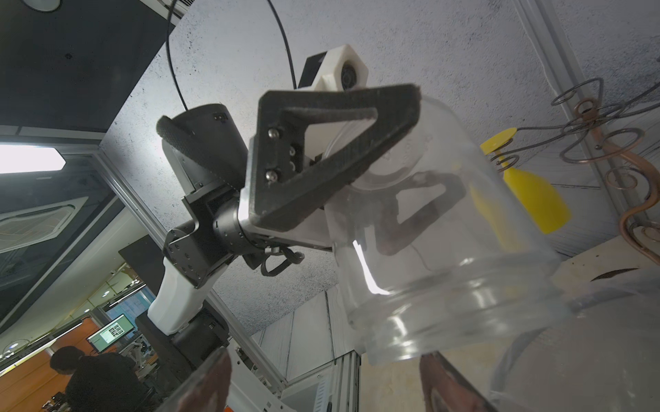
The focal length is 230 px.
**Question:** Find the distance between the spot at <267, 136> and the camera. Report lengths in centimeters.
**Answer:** approximately 10.4 centimeters

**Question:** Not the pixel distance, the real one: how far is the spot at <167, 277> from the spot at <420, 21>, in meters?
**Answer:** approximately 0.632 meters

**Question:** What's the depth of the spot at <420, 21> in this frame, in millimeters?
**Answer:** approximately 481 millimeters

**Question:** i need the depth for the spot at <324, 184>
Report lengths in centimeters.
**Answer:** approximately 8.9 centimeters

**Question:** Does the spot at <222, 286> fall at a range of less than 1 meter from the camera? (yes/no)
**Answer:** yes

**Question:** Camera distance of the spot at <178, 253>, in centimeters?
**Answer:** approximately 23.4 centimeters

